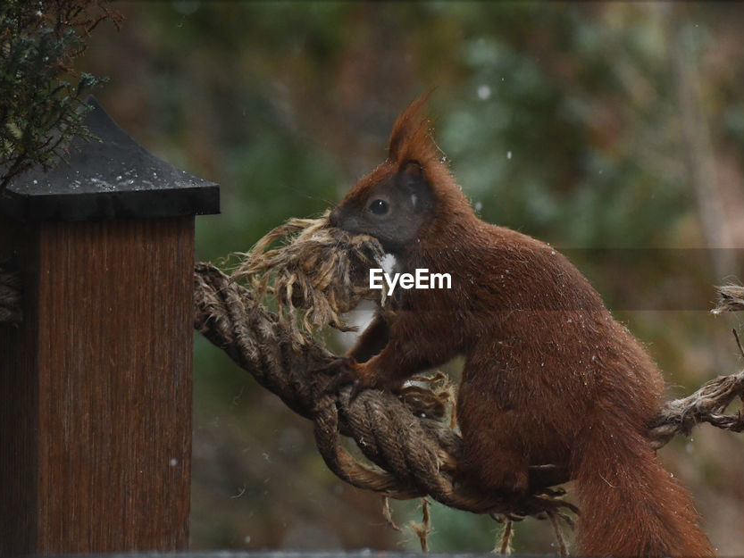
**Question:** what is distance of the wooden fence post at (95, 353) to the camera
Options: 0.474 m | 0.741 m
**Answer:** 0.741 m

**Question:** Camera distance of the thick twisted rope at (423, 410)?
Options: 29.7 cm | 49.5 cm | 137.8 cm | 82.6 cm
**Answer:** 82.6 cm

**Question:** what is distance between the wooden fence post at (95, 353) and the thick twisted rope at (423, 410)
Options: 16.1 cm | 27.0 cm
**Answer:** 16.1 cm

